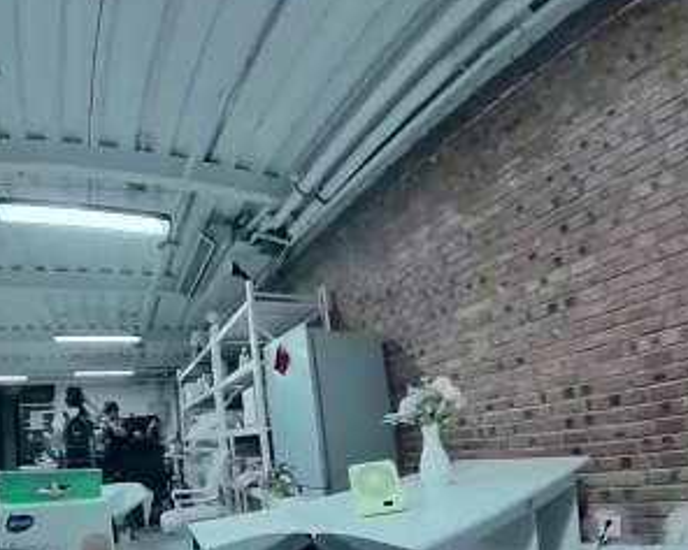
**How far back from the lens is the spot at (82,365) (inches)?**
Around 139.4 inches.

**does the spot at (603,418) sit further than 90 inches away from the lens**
Nope.

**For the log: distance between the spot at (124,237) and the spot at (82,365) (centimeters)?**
Around 189.6 centimeters.

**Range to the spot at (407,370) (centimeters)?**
Around 195.2 centimeters.

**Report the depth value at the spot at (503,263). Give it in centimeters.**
Around 158.6 centimeters.

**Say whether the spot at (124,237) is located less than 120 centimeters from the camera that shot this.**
Nope.

